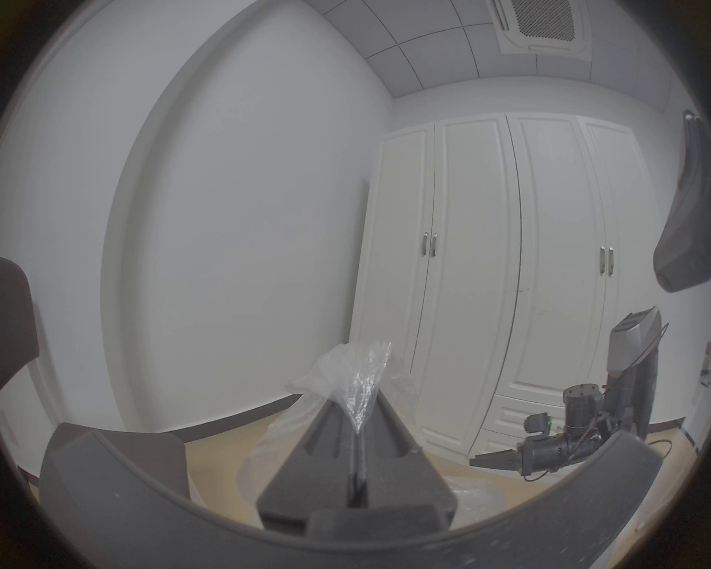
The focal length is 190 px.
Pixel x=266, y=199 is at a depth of 79 centimetres.
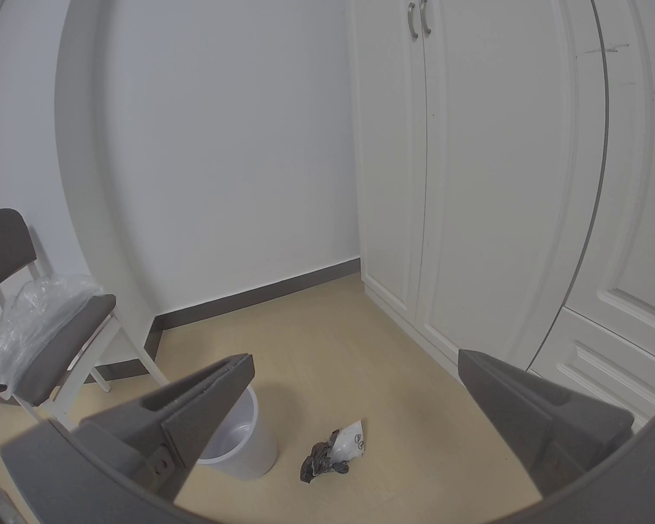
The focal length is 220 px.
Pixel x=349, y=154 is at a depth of 101 centimetres.
